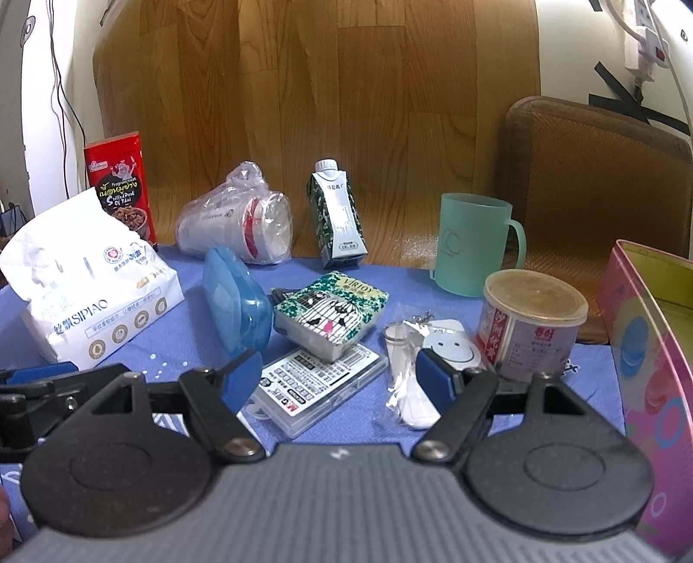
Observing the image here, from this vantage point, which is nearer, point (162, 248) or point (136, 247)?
point (136, 247)

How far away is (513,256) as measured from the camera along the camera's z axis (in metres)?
0.33

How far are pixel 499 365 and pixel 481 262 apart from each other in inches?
5.13

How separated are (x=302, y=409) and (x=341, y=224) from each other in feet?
0.79

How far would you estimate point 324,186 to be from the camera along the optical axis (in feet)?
1.25

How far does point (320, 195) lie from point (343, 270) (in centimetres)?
9.4

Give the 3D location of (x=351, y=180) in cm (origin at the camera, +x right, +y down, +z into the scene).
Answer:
(2.0, -13.2, 42.5)

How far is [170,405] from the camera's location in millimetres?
80

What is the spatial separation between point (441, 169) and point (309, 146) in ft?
0.59

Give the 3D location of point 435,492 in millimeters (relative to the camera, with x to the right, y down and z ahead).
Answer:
(17, 36, 44)

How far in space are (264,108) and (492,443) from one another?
0.47 meters

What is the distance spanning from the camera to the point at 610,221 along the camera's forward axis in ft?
0.99

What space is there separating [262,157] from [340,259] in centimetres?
20.7

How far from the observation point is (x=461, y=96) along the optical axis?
335 mm

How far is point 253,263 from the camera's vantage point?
1.266ft

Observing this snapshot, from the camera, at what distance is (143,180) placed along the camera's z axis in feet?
1.29

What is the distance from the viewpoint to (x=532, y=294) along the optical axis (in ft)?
0.66

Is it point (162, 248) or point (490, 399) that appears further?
point (162, 248)

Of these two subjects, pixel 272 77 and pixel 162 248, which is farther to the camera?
pixel 162 248

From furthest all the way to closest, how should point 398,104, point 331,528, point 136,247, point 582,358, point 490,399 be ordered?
point 398,104, point 136,247, point 582,358, point 490,399, point 331,528

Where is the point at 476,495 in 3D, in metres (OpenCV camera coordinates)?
(0.024, 0.037, 0.042)

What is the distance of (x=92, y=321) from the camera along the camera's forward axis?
0.20 meters

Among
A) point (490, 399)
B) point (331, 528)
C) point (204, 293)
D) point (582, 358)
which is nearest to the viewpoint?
point (331, 528)
